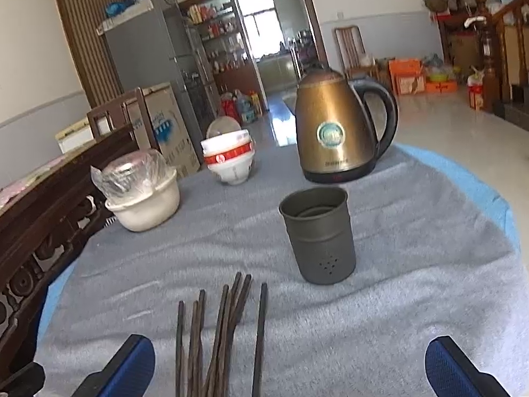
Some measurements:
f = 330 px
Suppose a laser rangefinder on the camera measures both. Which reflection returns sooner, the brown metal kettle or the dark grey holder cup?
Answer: the dark grey holder cup
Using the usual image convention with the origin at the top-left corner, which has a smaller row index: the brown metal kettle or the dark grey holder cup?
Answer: the brown metal kettle
